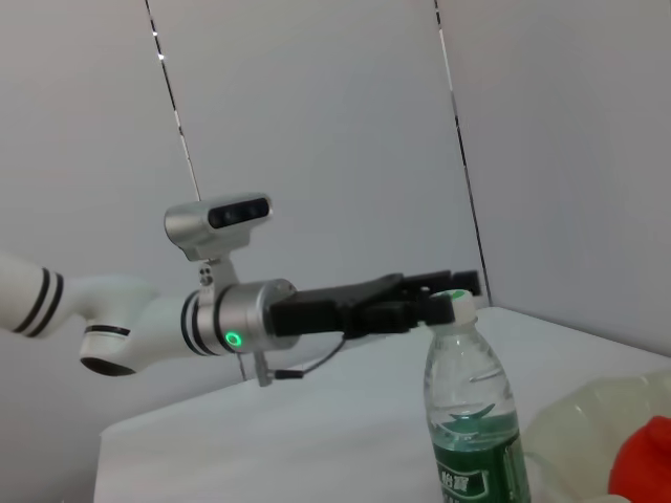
Relative to the camera, the upright bottle at (472, 410) sits at a depth of 40.7 cm.
Along the optical axis, the spot at pixel (274, 95) lies beyond the spot at pixel (332, 327) by 41.5 cm.
From where the picture was taken, the spot at pixel (547, 193) is about 83.0 cm away.
Relative to the camera, the spot at pixel (307, 149) sits at a depth of 91.5 cm.
